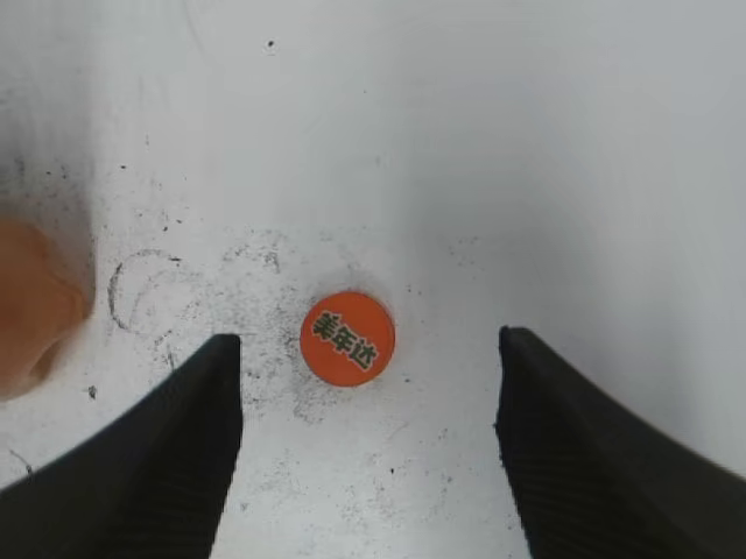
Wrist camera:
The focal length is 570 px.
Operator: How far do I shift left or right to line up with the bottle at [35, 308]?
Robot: 97 millimetres left
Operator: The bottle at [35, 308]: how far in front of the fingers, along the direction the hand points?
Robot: 51 millimetres
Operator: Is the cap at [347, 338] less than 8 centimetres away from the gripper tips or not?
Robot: yep
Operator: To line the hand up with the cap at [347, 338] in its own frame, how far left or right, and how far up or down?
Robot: 6 millimetres left, 20 millimetres down
